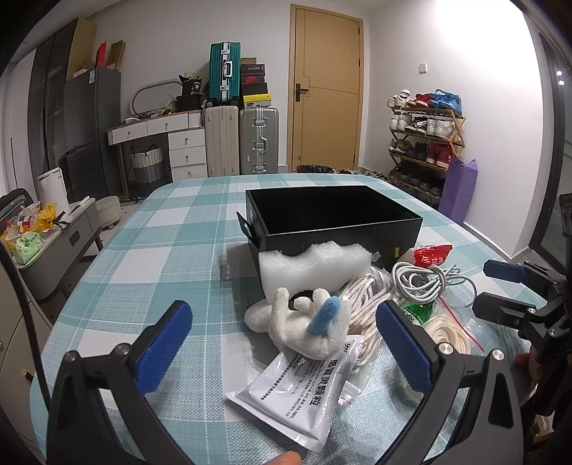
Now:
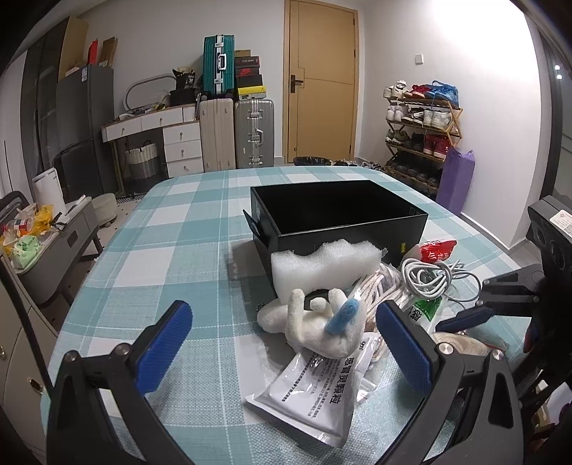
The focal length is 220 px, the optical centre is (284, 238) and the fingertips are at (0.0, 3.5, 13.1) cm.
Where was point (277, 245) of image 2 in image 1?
[265, 245]
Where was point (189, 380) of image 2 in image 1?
[174, 374]
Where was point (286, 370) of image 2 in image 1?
[267, 368]
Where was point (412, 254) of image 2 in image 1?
[405, 258]
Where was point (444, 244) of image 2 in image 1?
[439, 249]
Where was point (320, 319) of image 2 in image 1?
[304, 319]
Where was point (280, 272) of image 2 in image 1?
[266, 271]
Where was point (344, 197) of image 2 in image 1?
[340, 202]
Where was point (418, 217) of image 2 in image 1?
[412, 221]
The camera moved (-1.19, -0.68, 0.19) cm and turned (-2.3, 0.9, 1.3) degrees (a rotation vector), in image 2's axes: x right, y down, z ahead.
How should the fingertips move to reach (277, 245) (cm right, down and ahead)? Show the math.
Same point in image 1: (265, 245)
Lens distortion: small
With the camera's turn undone = (265, 245) rotated by (2.3, -0.9, -1.3) degrees = (262, 237)
Disparity in x = 262 - 277 = -15 px
Pixels from centre = 262 - 284 = -22 px
Depth = (focal length * move right - pixels from centre * move ahead) / disparity = (220 * (-1.19) - (-22) * 0.19) / (-15) = (-261.8 - (-4.18)) / (-15) = -257.62 / (-15) = 17.2 cm
Right of the camera = (x - centre x) * depth / focal length = (277 - 284) * 17.2 / 220 = -0.5 cm
Down from the camera = (y - centre y) * depth / focal length = (245 - 238) * 17.2 / 220 = 0.5 cm
Offset = (right, down, depth) - fingertips = (-0.5, 0.5, 17.2) - (0.0, 3.5, 13.1) = (-0.5, -3.0, 4.1) cm
Would closing now pinch that exact spot? no
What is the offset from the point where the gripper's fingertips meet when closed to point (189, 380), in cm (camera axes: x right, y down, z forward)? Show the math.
Same point in image 1: (174, 374)
Lens distortion: too large to triangulate
Depth by eye ≈ 12.6 cm
Right of the camera ≈ -7.0 cm
Down from the camera ≈ 10.5 cm
Offset = (right, down, depth) - fingertips = (-7.0, 10.5, 12.6) - (0.0, 3.5, 13.1) = (-7.0, 7.0, -0.5) cm
Would closing now pinch that exact spot? no
